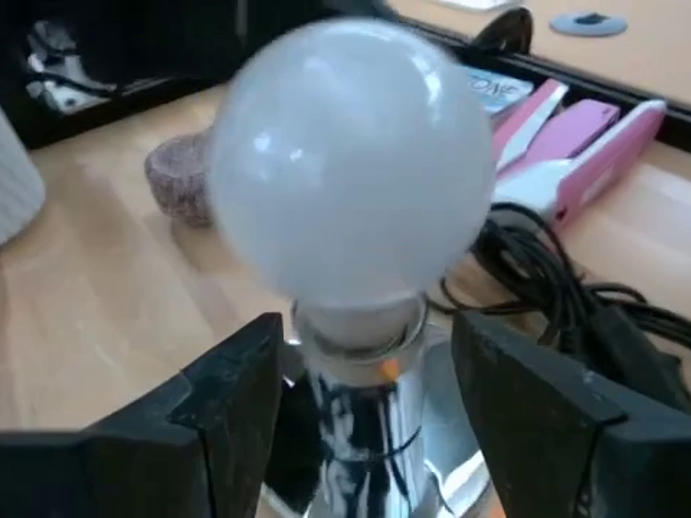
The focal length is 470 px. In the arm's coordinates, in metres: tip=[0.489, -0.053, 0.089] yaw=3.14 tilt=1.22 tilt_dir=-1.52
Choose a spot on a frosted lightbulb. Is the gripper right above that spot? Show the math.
Frosted lightbulb: pixel (350, 160)
Spot straight below the gripper: (375, 336)
Offset right in the image ≈ 0.000 m
Offset up in the image ≈ -0.006 m (as if seen from straight overhead; perspective puts the point's pixel above the landing spot)
Image right, in the arm's axes = (cos(yaw), sin(yaw)) = (cos(3.14), sin(3.14)) = (-1.000, 0.002)
Image up, in the arm's axes = (-sin(yaw), cos(yaw)) = (-0.002, -1.000)
Move = offset right * image right + offset up * image up = 0.000 * (-1.000, 0.002) + (-0.006) * (-0.002, -1.000) = (0.000, 0.006) m
New position = tip + move = (0.489, -0.053) + (0.000, 0.006) = (0.489, -0.047) m
Distance to move = sqrt(0.000^2 + 0.006^2) = 0.006 m
Lined up (within 0.02 m)? 0.006 < 0.02, so yes
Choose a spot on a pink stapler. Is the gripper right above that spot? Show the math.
Pink stapler: pixel (567, 153)
Spot straight below the gripper: (375, 336)
Offset right in the image ≈ 0.118 m
Offset up in the image ≈ 0.166 m
Image right, in the arm's axes = (cos(yaw), sin(yaw)) = (cos(3.14), sin(3.14)) = (-1.000, 0.002)
Image up, in the arm's axes = (-sin(yaw), cos(yaw)) = (-0.002, -1.000)
Move = offset right * image right + offset up * image up = 0.118 * (-1.000, 0.002) + 0.166 * (-0.002, -1.000) = (-0.118, -0.166) m
New position = tip + move = (0.489, -0.053) + (-0.118, -0.166) = (0.371, -0.219) m
Distance to move = sqrt((-0.118)^2 + (-0.166)^2) = 0.204 m
Lined up (within 0.02 m)? 0.204 >= 0.02, so no
